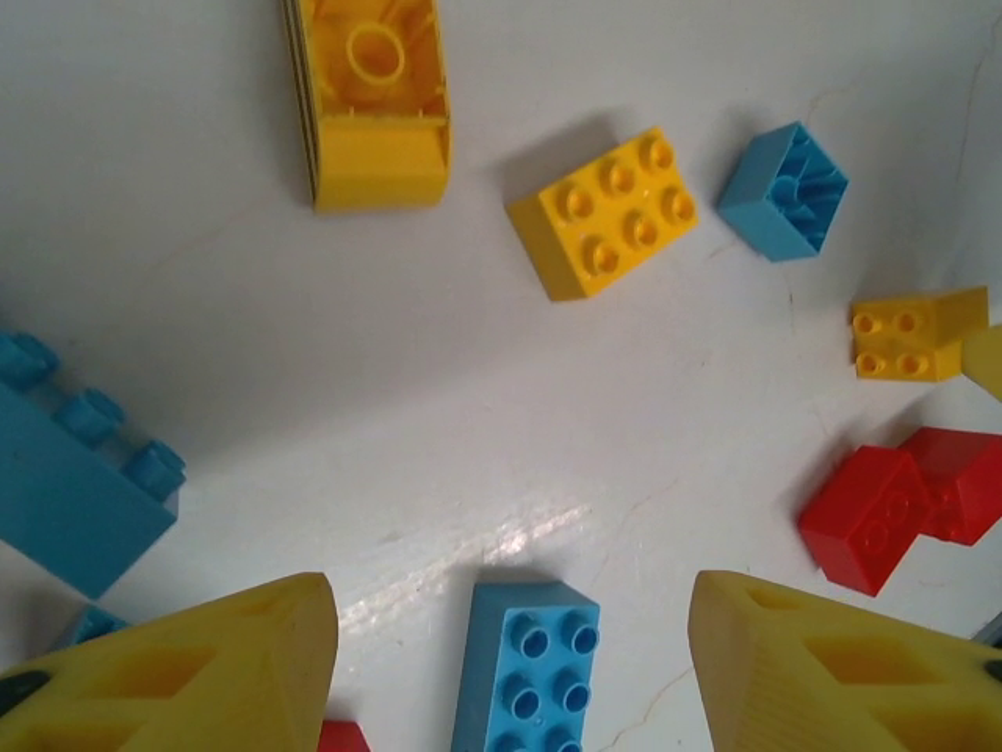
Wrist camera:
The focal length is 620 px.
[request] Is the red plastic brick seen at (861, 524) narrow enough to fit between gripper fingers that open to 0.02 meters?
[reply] No
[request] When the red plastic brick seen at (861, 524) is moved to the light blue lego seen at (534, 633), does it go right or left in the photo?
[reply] left
